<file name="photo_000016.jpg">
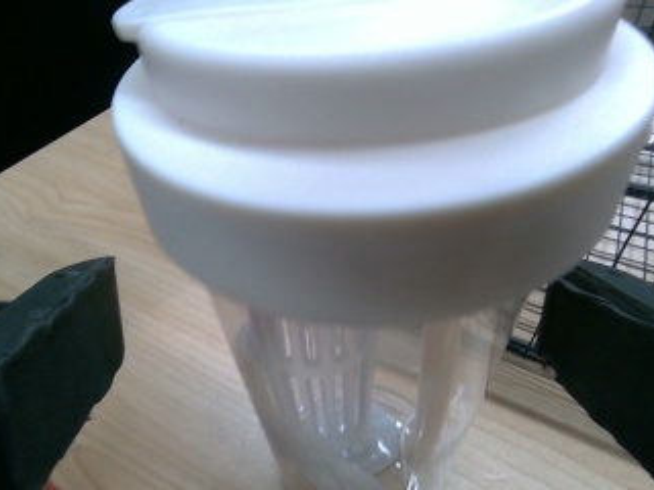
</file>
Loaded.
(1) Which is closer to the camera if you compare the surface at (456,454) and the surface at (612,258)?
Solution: surface at (456,454)
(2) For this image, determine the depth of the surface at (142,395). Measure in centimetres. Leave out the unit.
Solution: 21.2
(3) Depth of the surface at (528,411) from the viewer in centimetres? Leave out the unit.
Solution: 19.9
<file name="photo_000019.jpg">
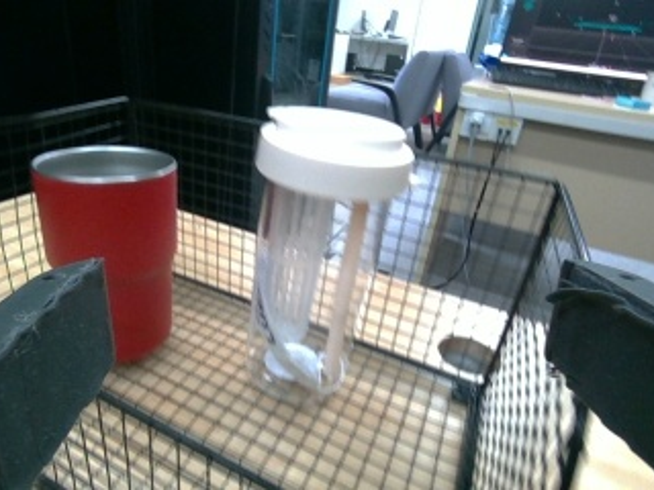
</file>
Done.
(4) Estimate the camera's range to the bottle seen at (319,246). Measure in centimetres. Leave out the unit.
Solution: 23.8
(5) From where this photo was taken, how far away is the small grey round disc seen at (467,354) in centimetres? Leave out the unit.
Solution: 37.1
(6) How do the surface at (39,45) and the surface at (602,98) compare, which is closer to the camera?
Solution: surface at (39,45)
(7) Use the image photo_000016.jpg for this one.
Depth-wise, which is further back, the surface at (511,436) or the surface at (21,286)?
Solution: surface at (21,286)
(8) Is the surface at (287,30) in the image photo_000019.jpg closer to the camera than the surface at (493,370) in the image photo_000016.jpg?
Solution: No
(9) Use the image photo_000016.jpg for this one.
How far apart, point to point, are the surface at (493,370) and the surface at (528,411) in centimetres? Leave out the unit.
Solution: 2.1
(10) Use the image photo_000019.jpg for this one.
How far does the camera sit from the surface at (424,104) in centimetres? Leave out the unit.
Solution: 341.6
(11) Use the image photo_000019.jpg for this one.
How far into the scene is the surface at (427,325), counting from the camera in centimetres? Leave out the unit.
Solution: 39.6
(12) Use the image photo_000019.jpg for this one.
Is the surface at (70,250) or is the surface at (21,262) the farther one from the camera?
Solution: surface at (21,262)
